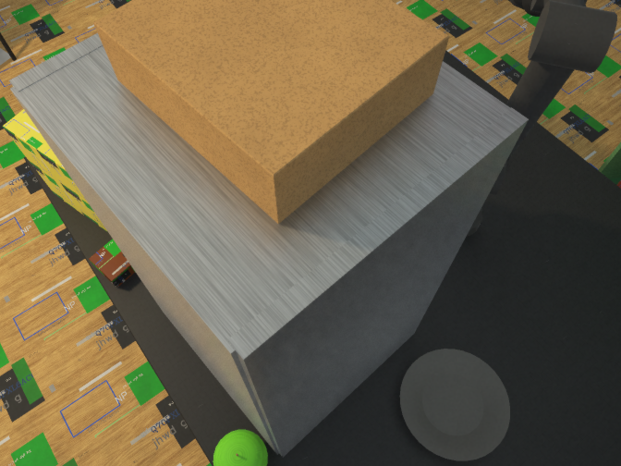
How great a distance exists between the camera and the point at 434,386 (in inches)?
32.36

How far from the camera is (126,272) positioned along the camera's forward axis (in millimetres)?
898

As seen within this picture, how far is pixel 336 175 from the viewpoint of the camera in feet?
1.276

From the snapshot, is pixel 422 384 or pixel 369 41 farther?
pixel 422 384

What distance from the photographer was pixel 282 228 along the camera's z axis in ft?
1.204

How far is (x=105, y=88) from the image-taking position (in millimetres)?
431

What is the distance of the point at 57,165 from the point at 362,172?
58.6 cm

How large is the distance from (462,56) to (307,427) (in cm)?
174.5

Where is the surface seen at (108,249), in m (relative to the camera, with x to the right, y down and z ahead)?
(-0.349, 0.028, 0.910)

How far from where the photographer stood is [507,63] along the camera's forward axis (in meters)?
2.054

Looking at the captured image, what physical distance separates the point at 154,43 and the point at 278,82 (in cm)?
9.6

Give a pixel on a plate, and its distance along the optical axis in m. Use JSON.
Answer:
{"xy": [455, 404], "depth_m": 0.809}

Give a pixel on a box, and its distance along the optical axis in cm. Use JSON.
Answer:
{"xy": [275, 82], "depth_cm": 35.4}

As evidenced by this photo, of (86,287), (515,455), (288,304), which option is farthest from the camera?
(86,287)

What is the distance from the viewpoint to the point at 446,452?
30.19 inches

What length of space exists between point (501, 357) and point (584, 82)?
61.44 inches

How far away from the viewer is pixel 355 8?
1.278 ft

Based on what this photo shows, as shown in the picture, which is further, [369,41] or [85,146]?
[85,146]

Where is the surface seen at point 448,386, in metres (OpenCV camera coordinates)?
(0.213, 0.236, 0.823)
